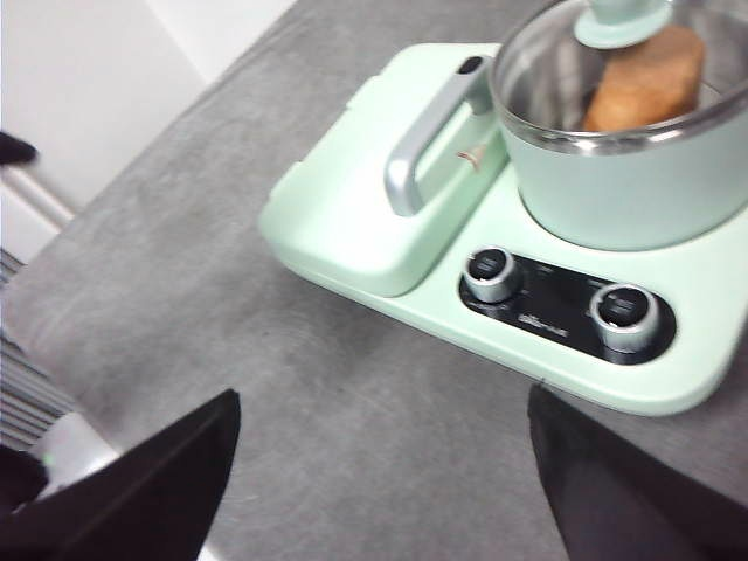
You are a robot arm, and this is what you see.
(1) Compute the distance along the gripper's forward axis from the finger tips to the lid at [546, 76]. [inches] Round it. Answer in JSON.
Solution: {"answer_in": 10}
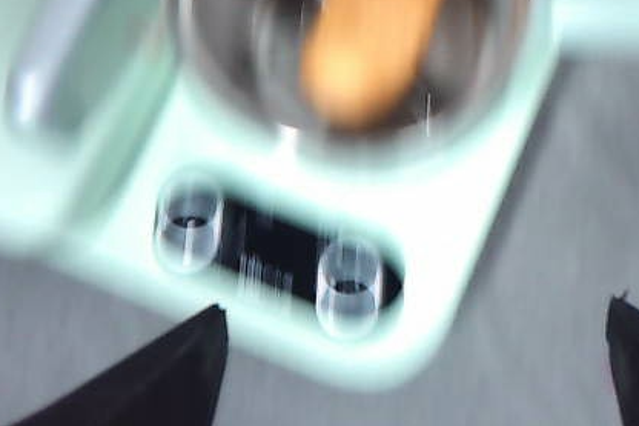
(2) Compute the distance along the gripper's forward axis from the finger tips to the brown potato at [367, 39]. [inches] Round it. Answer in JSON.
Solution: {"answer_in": 7}
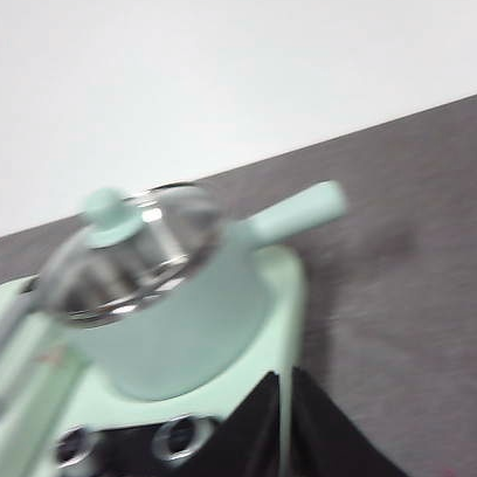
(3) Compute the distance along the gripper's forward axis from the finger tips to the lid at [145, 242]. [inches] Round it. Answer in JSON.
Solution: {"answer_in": 11}
